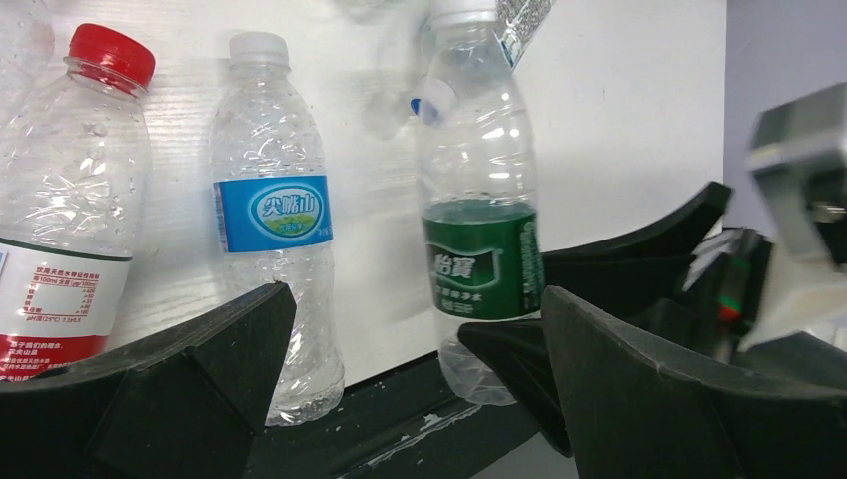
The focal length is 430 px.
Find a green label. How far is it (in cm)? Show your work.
Position in the image: (486, 269)
Edge pixels: (429, 271), (542, 264)
Size in pixels = sqrt((542 - 429)^2 + (271 - 264)^2) = 113 px
Physical size: about 6.2 cm
Depth = focal length * physical size / size in pixels = 430 * 6.2 / 113 = 23.6 cm
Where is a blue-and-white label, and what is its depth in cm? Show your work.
Position in the image: (275, 217)
Edge pixels: (218, 218), (329, 208)
Size in pixels = sqrt((329 - 218)^2 + (218 - 208)^2) = 111 px
Physical size: about 5.9 cm
Depth = focal length * physical size / size in pixels = 430 * 5.9 / 111 = 22.9 cm
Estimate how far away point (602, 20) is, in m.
0.458
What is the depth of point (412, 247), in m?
0.352
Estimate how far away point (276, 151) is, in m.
0.232
